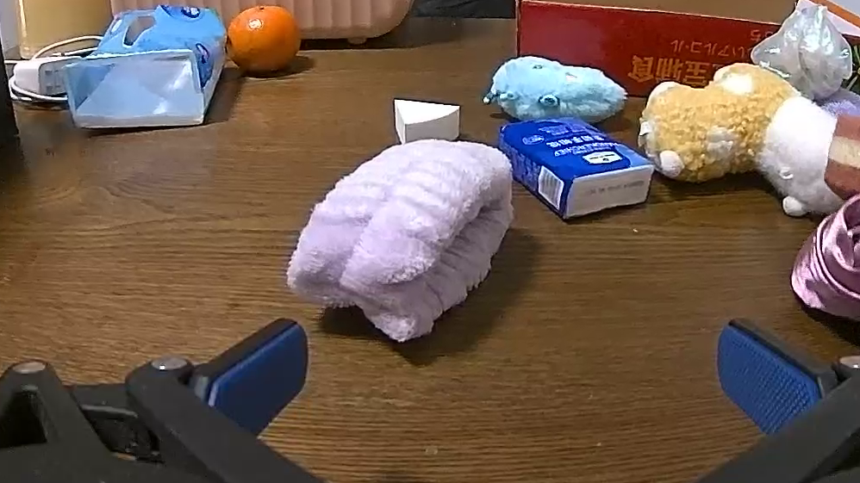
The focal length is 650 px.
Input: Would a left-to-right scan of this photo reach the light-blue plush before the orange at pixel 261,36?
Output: no
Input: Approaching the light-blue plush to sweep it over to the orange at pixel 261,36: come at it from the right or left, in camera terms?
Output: right
